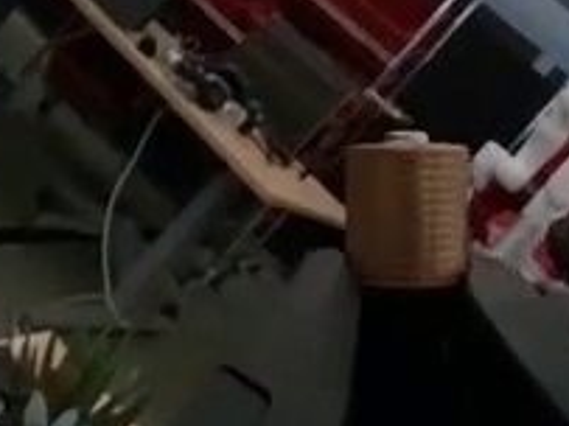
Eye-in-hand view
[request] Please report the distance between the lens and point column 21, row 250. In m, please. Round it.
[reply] About 2.9 meters
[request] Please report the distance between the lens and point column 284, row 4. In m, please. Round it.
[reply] About 3.5 meters
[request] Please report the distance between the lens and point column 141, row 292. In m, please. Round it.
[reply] About 2.9 meters
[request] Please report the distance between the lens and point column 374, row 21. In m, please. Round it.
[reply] About 3.4 meters
